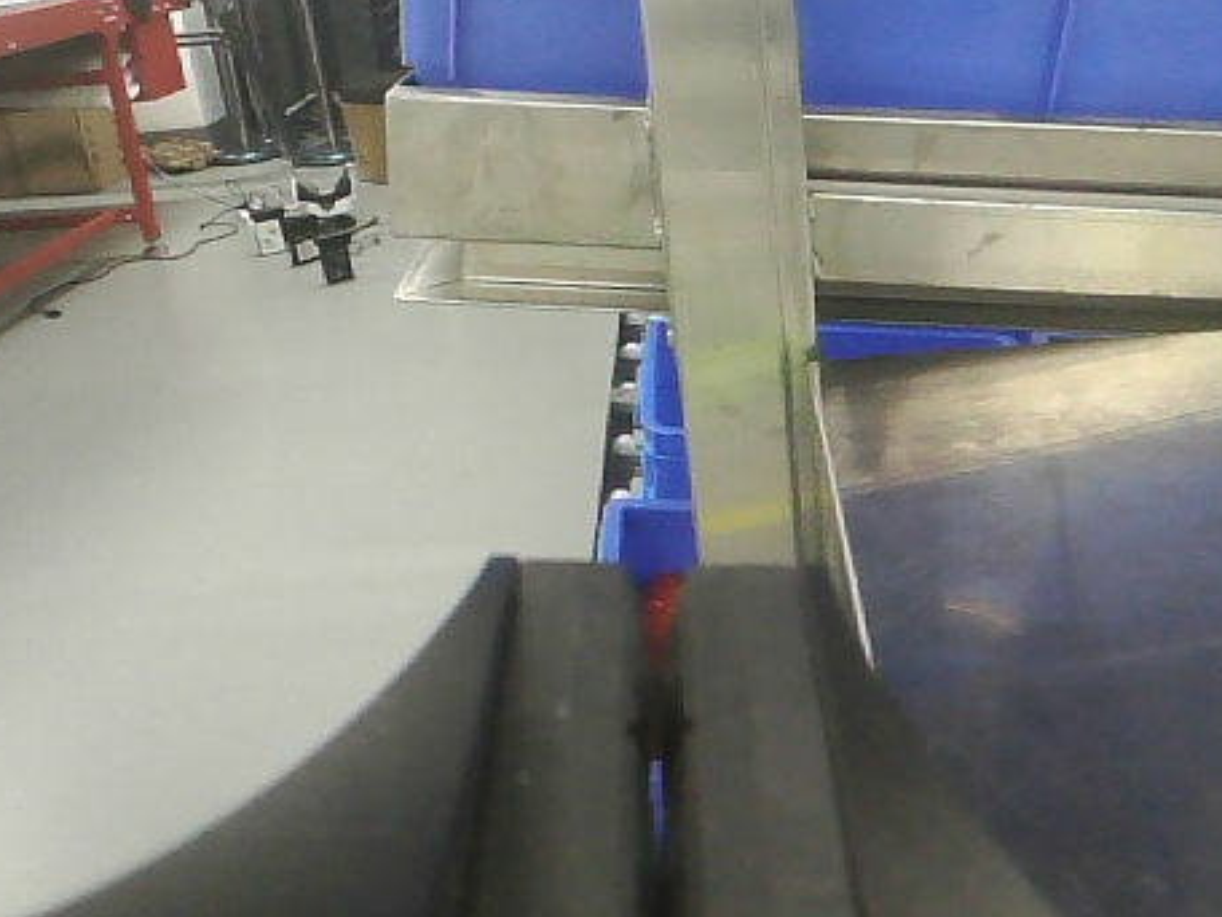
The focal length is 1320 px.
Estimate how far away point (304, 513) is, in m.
2.18
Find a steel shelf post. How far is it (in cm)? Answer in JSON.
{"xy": [732, 164], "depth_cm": 56.6}
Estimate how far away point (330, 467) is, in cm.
234.4
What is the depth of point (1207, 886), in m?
0.28
